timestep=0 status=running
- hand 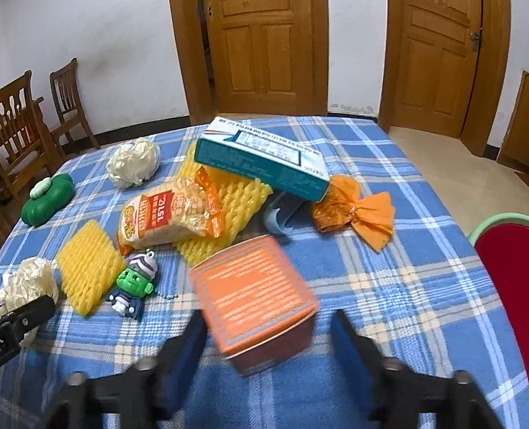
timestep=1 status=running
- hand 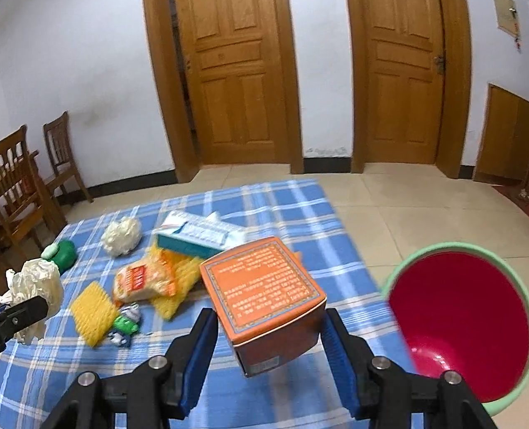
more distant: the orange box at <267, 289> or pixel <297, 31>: pixel <297, 31>
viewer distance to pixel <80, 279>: 30.2 centimetres
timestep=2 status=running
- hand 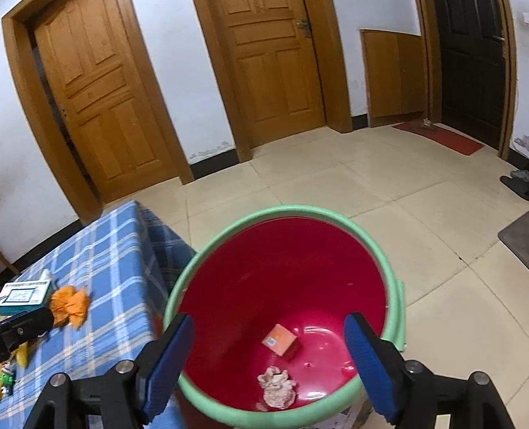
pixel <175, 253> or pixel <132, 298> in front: pixel <132, 298>
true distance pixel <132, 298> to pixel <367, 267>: 25.6 centimetres
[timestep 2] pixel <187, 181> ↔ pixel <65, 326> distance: 167.0 centimetres
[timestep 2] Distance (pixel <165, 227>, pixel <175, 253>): 6.1 centimetres
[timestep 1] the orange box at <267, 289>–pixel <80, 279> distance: 34.7 centimetres
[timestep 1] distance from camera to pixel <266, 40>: 153.7 centimetres
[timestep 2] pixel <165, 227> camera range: 51.3 centimetres
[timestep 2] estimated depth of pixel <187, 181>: 181.5 centimetres
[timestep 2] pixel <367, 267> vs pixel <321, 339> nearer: pixel <367, 267>
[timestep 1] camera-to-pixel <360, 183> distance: 166.6 centimetres
